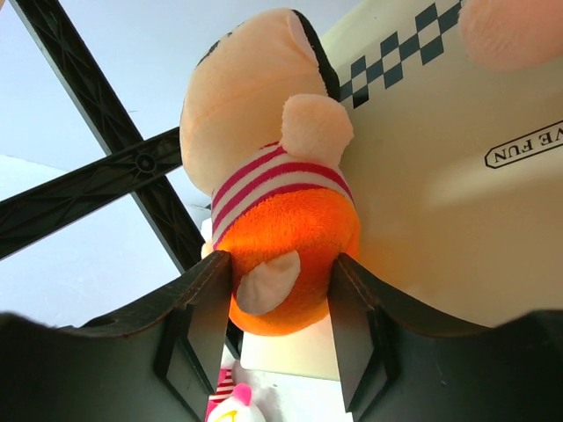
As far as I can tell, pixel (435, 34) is 18 cm from the camera.
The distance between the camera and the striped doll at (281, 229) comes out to 13 cm.
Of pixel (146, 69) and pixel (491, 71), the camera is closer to pixel (491, 71).
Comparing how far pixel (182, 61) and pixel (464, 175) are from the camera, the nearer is pixel (464, 175).
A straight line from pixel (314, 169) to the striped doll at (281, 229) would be 3 cm long.
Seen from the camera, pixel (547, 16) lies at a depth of 7 cm.
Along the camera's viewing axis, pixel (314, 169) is 14 cm out.
